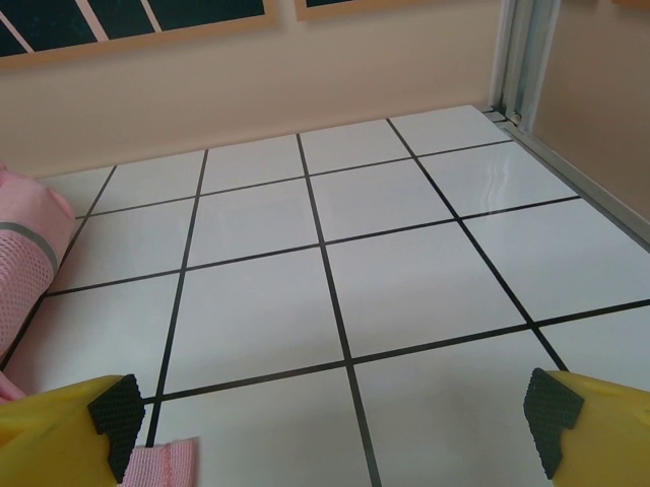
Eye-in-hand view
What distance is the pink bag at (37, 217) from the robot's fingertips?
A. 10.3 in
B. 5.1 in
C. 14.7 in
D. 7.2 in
A
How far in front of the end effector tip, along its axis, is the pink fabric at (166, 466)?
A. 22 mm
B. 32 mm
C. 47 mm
C
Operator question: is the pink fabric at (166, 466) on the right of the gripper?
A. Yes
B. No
B
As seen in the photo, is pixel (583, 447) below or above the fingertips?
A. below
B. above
A
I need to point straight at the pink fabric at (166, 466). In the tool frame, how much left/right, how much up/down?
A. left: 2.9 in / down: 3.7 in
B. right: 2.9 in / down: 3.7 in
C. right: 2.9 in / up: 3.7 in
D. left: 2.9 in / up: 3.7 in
A
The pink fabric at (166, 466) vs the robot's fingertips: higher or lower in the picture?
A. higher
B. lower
B
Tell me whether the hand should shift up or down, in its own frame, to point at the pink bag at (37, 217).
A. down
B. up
A
